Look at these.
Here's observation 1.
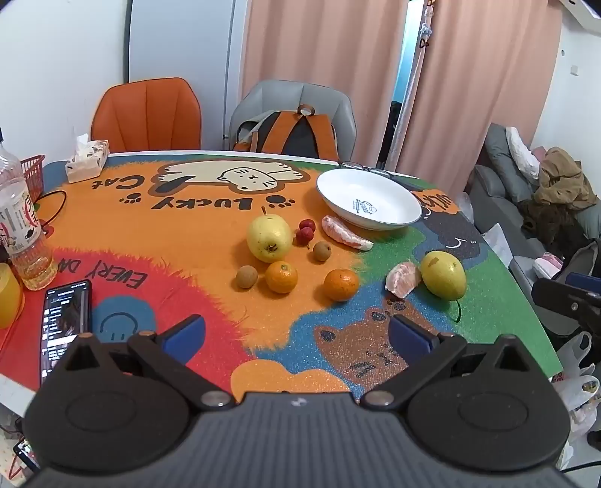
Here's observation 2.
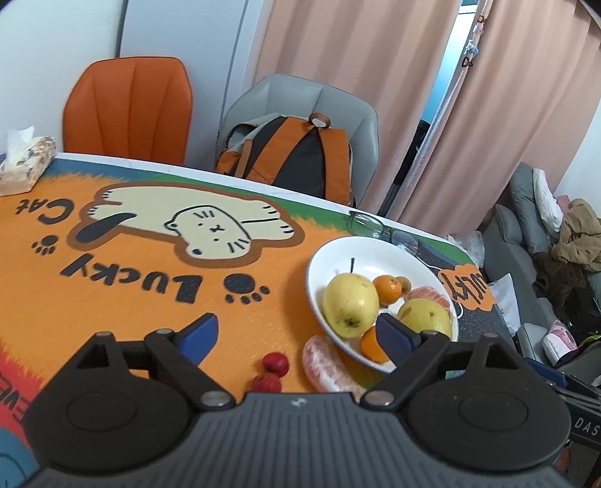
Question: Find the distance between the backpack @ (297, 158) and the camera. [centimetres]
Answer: 69

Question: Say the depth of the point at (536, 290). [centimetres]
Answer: 122

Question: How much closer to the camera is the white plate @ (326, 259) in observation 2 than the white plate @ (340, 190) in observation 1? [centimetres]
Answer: 21

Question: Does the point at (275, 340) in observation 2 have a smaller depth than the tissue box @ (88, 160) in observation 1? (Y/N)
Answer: Y

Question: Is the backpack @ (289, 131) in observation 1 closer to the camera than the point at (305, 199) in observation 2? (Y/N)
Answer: N

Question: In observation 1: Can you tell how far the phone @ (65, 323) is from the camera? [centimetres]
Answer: 23

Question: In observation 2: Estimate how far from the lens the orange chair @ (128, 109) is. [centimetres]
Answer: 76

